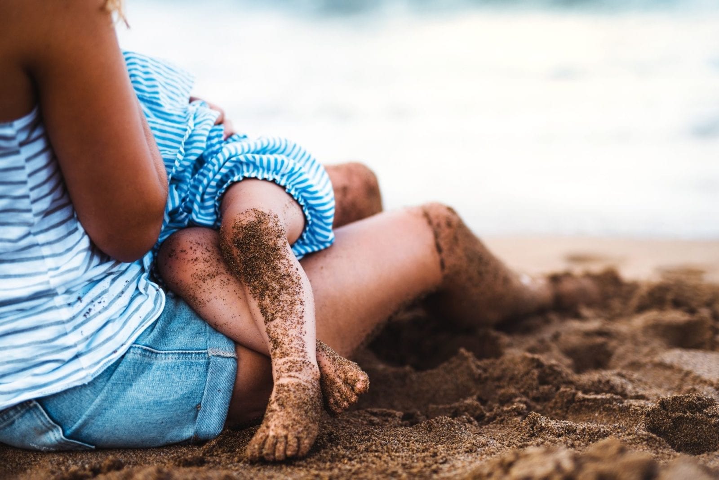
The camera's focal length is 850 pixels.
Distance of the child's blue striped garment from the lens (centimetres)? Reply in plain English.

The distance from the camera to the child's blue striped garment is 100.4 centimetres.

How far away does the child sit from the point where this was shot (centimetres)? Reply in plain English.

From the viewpoint of this photo, the child is 91.8 centimetres away.

